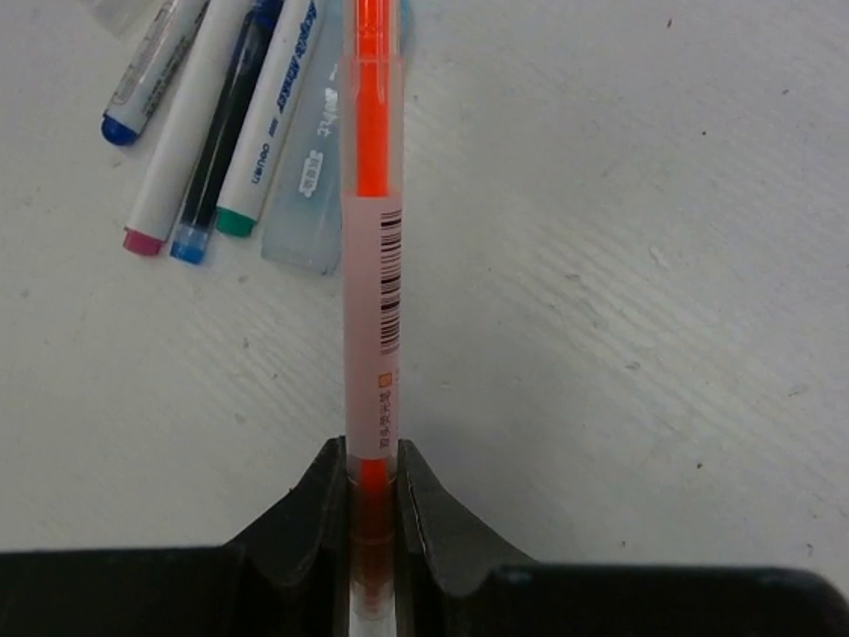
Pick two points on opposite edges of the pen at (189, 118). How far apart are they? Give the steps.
True size ≈ 1.2 cm
Edge pixels: (169, 111), (208, 126)
Apparent size = √((208 - 169)² + (126 - 111)²) = 42 px
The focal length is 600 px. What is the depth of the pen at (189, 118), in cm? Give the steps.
Distance = focal length · true size / apparent size = 600 · 1.2 / 42 = 17.1 cm
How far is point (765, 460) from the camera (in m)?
0.158
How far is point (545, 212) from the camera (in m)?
0.168
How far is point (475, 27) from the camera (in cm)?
17.1
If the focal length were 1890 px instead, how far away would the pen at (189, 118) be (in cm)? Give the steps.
Distance = focal length · true size / apparent size = 1890 · 1.2 / 42 = 54.0 cm
